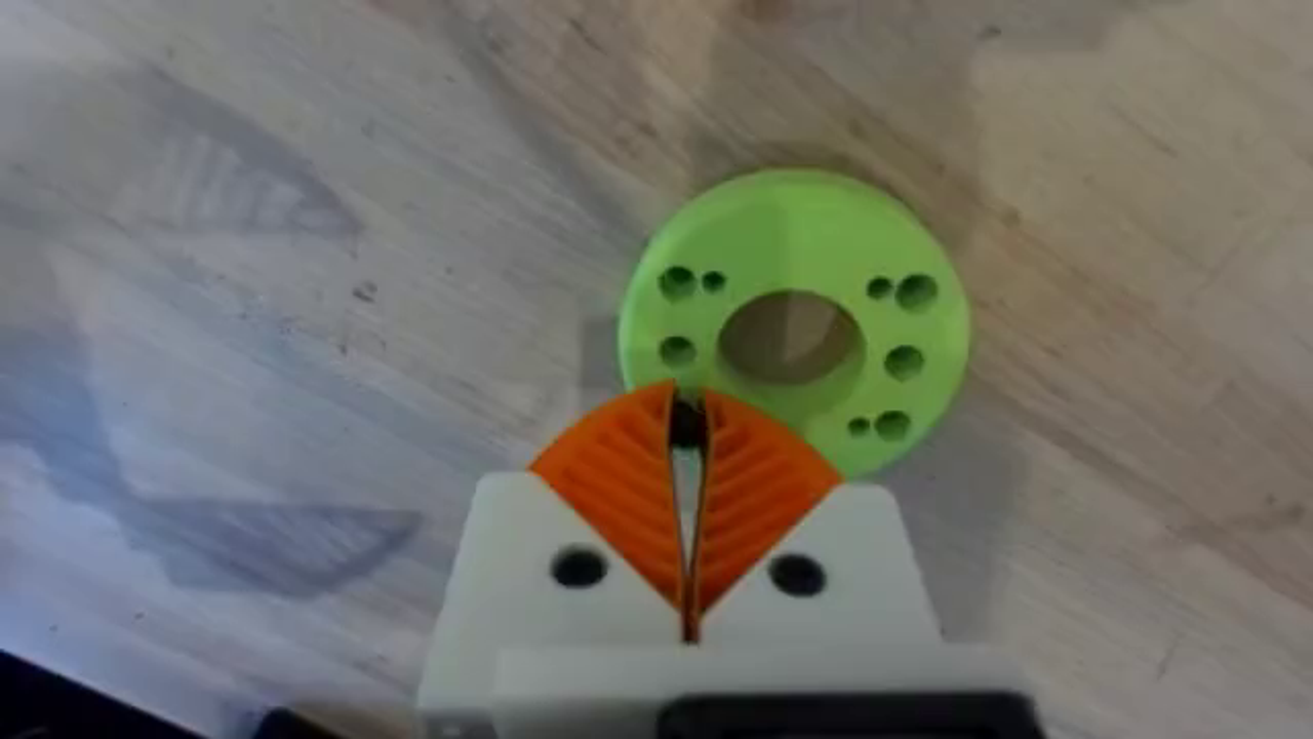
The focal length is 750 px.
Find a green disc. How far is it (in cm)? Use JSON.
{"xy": [790, 228], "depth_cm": 17.6}
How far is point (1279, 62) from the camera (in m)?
0.167
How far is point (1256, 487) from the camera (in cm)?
21.9
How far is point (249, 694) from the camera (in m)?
0.308
